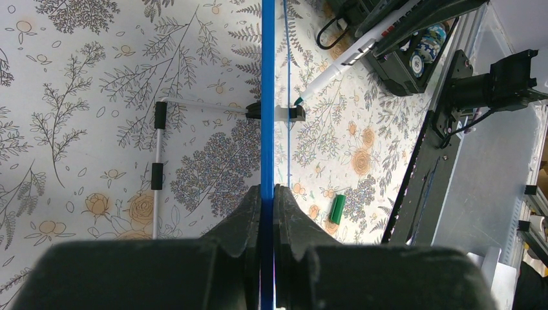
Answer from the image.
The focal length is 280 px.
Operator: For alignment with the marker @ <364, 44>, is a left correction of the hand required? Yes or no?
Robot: no
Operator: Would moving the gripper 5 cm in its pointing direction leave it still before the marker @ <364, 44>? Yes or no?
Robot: yes
